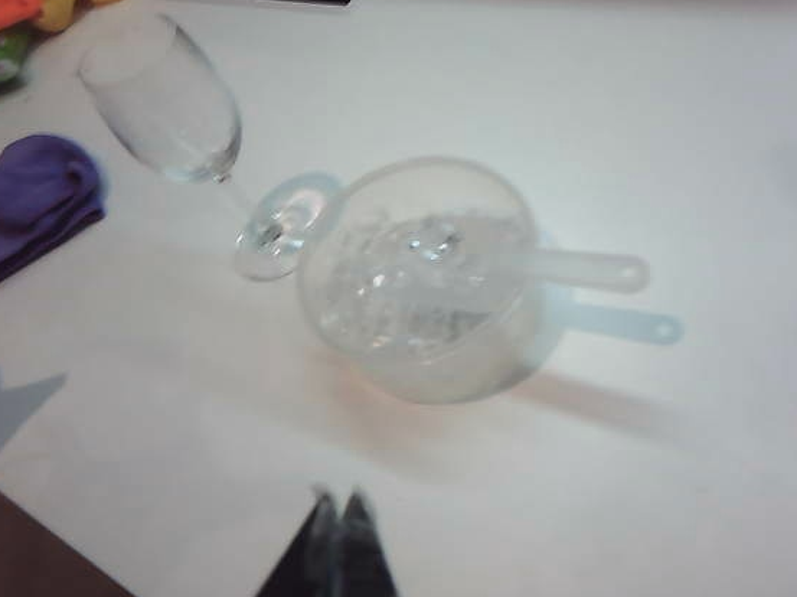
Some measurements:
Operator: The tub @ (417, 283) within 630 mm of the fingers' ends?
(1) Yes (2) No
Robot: 1
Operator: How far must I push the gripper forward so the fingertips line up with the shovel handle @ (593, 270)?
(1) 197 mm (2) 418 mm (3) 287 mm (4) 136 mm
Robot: 3
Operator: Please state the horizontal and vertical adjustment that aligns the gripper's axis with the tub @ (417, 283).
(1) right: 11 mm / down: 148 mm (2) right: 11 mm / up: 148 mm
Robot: 1
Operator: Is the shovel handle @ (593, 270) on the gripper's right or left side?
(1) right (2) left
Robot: 1
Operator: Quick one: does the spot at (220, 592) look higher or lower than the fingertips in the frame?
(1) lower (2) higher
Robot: 1
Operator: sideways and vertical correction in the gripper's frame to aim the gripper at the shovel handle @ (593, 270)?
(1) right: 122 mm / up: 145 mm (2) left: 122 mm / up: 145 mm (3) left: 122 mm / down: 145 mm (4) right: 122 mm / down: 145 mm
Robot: 4
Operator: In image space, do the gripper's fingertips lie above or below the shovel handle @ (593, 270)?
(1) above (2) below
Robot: 2
